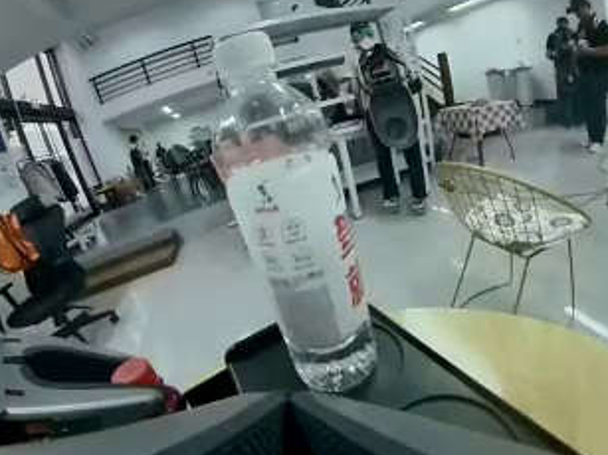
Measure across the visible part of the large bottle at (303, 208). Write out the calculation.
True span ≈ 5.7 cm
Edge pixels: (239, 225), (342, 199)
Span in the image = √((342 − 239)² + (225 − 199)²) = 106 px
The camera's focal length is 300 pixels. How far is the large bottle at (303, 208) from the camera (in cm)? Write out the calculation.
Depth = focal length × true span / span in the image = 300 × 5.7 / 106 = 16.1 cm
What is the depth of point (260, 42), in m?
0.131
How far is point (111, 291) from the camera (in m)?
2.720
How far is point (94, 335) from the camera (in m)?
2.066
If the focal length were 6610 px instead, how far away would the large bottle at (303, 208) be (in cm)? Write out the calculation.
Depth = focal length × true span / span in the image = 6610 × 5.7 / 106 = 355.4 cm
